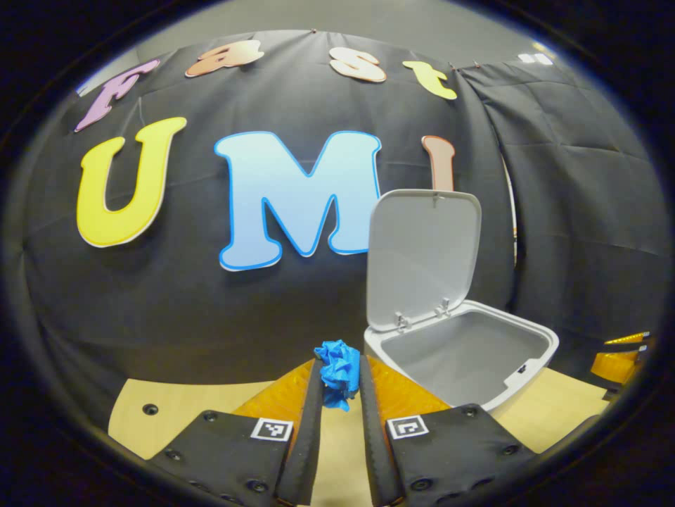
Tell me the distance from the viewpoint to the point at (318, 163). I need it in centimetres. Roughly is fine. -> Approximately 48 cm
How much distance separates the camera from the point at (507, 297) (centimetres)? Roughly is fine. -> Approximately 76 cm
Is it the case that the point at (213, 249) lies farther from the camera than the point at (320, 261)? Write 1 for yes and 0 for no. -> 0
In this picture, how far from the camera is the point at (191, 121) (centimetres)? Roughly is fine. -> Approximately 37 cm
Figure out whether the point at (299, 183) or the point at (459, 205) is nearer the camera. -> The point at (459, 205)
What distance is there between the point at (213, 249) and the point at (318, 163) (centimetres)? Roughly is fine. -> Approximately 32 cm
